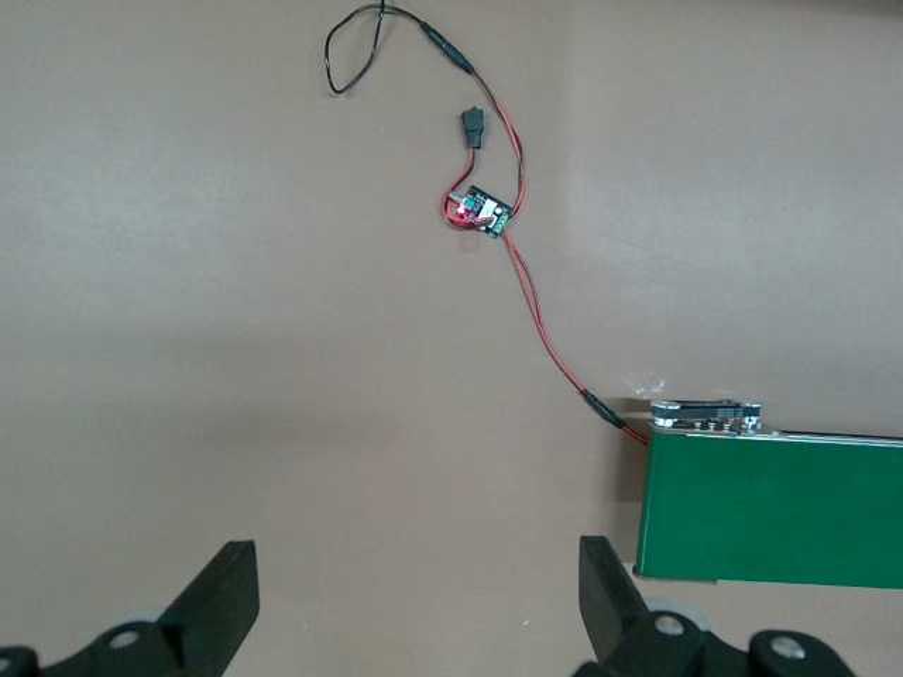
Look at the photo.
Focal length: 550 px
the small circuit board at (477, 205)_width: 3.4 cm
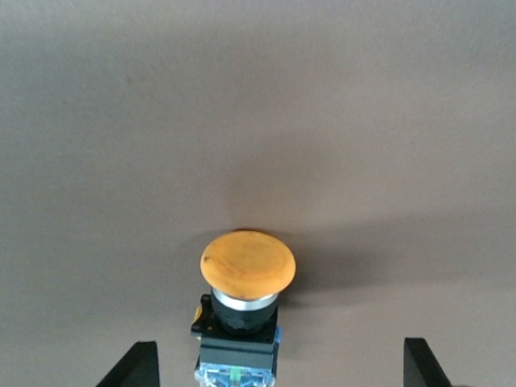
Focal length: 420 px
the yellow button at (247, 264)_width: 3.8 cm
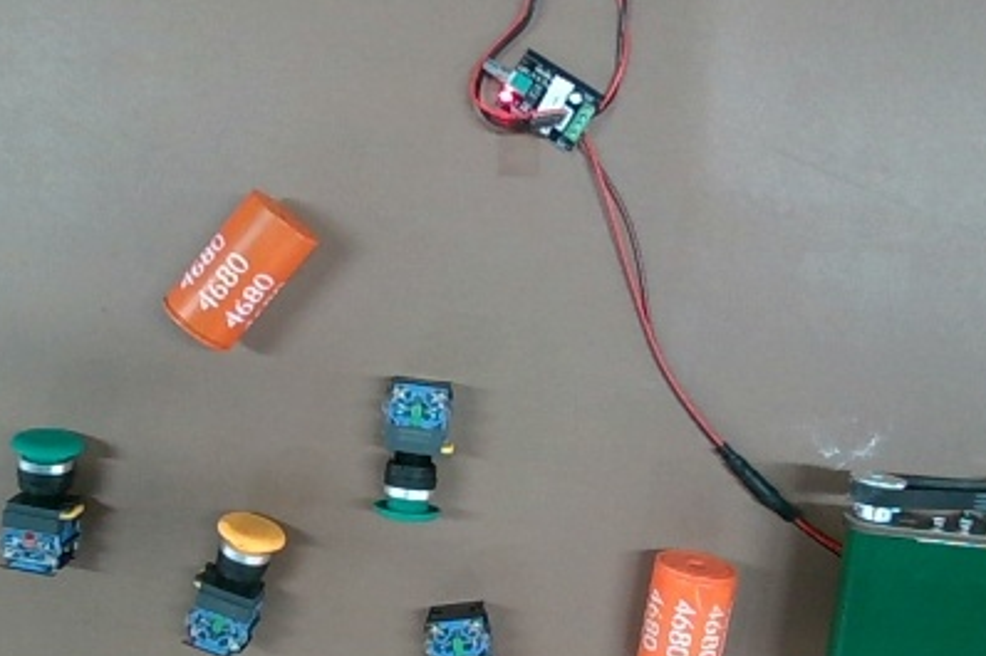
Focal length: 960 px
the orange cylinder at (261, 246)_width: 4.4 cm
